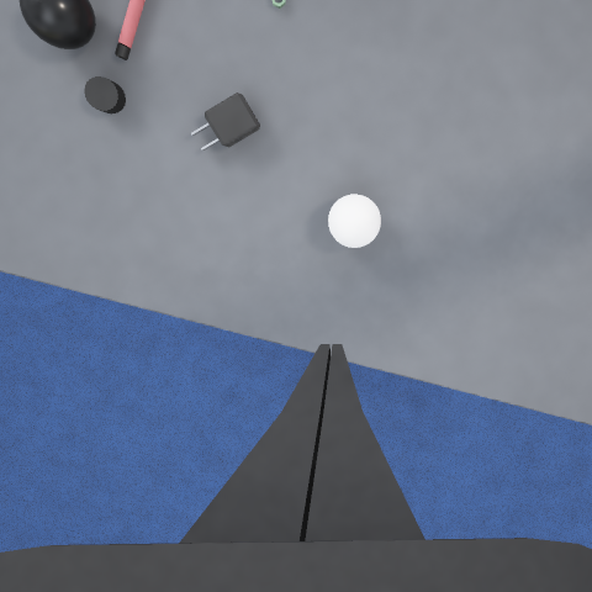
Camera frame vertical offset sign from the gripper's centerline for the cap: Up.
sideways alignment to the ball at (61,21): 18.0cm left.
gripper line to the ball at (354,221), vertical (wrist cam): 3.0cm up.
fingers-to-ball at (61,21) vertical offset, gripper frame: 16.0cm up.
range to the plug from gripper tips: 22.9cm.
